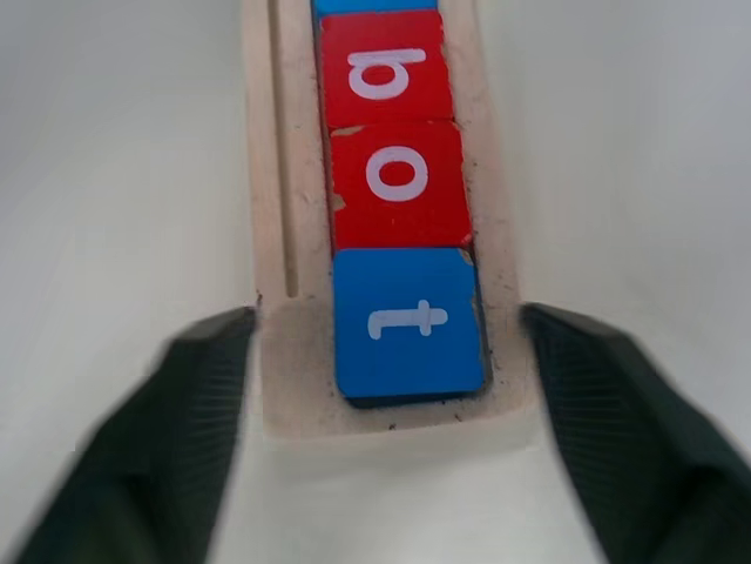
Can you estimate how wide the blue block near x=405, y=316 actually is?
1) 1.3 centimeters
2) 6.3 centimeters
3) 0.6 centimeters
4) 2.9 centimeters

4

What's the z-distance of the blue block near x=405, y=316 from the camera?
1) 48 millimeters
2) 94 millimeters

2

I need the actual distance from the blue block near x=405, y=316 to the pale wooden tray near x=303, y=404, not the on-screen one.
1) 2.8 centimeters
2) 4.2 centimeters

1

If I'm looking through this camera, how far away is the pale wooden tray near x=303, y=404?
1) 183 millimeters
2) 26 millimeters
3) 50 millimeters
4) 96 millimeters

4

